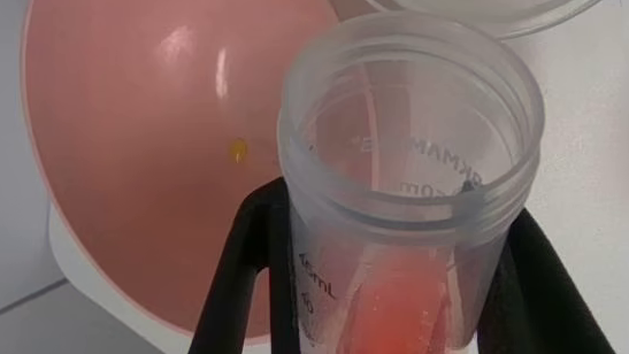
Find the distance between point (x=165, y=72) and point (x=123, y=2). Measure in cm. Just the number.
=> 3.4
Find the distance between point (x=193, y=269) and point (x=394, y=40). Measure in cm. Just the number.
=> 19.8
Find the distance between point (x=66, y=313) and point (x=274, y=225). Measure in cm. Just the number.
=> 39.0
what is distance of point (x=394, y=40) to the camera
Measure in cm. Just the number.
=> 11.0
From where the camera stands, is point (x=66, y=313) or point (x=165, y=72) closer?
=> point (x=165, y=72)
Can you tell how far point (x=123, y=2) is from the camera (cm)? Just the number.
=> 28.3
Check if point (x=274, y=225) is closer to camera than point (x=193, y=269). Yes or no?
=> yes
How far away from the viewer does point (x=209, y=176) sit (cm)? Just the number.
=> 31.7
